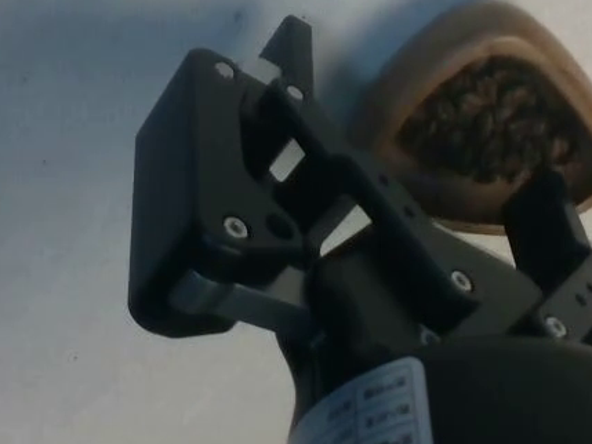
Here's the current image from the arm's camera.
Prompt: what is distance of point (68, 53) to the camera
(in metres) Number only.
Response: 0.245

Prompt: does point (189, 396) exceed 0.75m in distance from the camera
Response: no

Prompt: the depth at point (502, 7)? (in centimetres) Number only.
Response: 24.7

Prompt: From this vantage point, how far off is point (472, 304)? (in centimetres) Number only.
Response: 15.2

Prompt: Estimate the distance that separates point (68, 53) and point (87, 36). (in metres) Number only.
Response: 0.008

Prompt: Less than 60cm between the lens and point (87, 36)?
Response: yes

